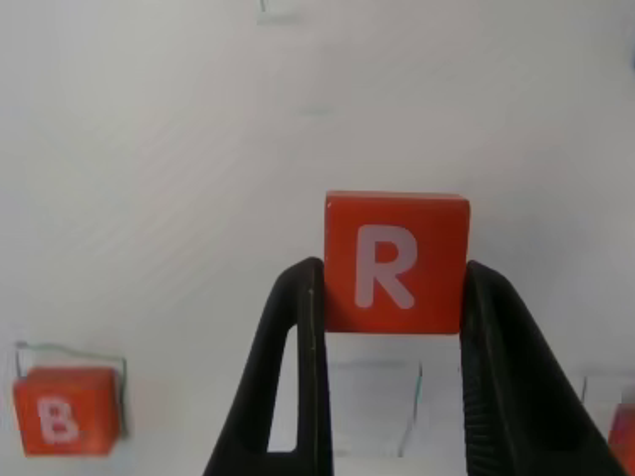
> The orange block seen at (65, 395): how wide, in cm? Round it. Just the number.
3
